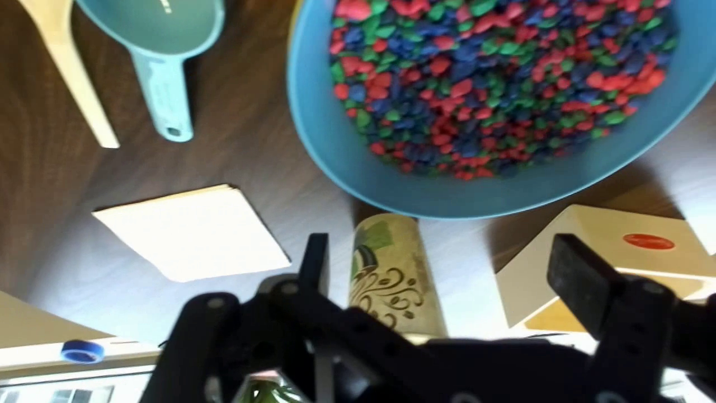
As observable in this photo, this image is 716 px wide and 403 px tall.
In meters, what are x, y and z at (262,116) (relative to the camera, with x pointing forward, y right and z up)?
(0.267, -0.064, 0.057)

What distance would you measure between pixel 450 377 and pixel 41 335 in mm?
1320

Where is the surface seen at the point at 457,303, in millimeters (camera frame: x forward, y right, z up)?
(522, 123, -128)

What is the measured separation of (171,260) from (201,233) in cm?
6.1

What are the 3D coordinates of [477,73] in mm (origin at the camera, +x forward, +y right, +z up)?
(197, 56, 63)

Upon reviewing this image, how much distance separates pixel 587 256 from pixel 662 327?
0.046m

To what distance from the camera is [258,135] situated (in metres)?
0.280

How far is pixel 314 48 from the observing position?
16.8cm

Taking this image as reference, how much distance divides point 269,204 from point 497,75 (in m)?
0.210

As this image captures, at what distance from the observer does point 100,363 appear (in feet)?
3.779

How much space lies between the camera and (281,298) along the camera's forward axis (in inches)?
4.30

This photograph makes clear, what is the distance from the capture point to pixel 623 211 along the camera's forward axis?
1.217ft

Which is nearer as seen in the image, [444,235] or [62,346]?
[444,235]

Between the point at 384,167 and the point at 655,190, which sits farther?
the point at 655,190

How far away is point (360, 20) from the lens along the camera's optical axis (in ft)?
0.558

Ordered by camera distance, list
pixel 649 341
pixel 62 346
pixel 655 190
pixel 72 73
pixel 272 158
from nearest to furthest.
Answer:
pixel 649 341
pixel 72 73
pixel 272 158
pixel 655 190
pixel 62 346

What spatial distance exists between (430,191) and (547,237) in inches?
7.90

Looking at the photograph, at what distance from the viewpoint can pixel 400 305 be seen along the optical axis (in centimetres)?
29.1

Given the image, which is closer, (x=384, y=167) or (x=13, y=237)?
(x=384, y=167)

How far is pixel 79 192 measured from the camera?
12.48 inches

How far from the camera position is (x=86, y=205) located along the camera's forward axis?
32.9 centimetres

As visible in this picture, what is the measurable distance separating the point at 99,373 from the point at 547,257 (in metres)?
1.251

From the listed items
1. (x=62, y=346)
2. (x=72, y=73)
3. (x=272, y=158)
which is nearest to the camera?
(x=72, y=73)
